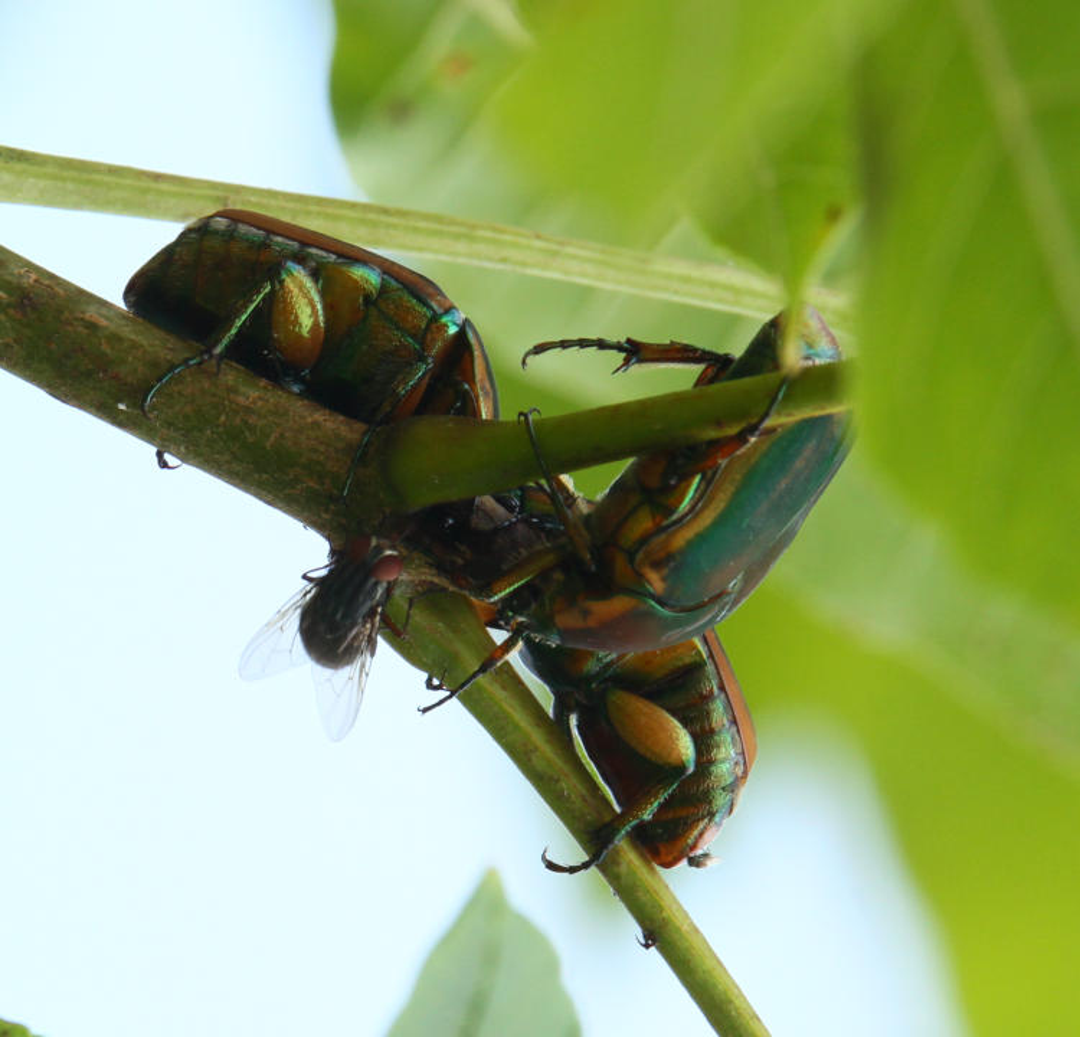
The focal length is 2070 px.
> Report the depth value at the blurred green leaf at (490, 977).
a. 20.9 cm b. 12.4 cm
b
